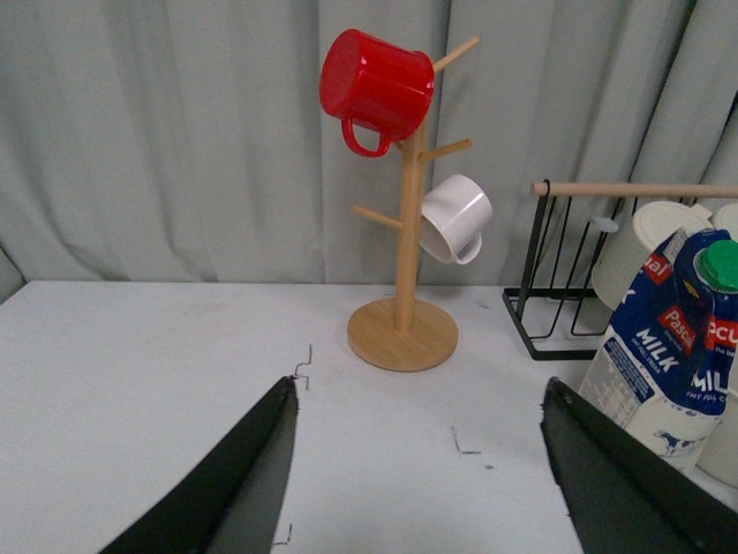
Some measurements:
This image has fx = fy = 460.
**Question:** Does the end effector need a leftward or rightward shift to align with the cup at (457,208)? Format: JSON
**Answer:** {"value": "right"}

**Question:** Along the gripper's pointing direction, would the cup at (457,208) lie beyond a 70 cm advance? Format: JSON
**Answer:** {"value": false}

